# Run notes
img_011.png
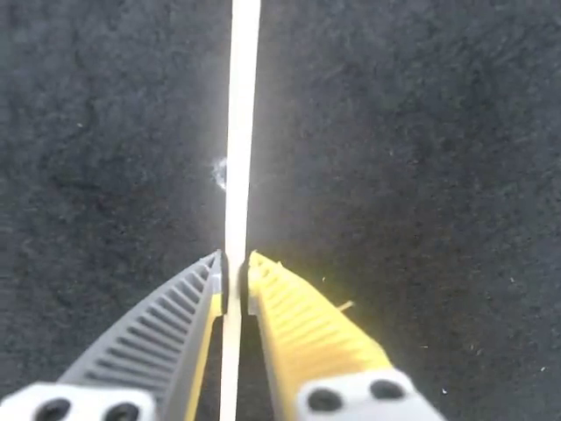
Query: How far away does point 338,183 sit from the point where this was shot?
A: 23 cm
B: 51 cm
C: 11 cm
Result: C
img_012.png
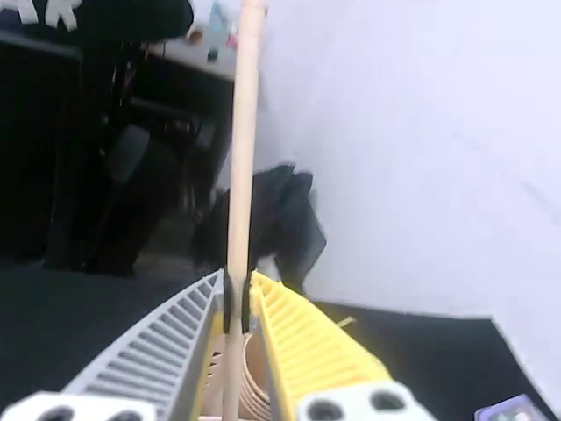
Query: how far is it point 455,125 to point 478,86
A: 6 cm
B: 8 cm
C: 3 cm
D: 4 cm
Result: B
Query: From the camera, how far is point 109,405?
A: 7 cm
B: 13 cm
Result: A
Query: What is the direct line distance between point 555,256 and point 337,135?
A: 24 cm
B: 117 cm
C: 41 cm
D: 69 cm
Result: D
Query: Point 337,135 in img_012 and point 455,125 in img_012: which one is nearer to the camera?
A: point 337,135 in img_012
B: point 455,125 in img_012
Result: B
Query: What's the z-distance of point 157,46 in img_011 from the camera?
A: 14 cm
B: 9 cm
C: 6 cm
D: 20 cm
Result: B
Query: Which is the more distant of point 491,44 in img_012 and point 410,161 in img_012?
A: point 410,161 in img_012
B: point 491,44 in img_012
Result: A
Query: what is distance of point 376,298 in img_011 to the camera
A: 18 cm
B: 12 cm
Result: B
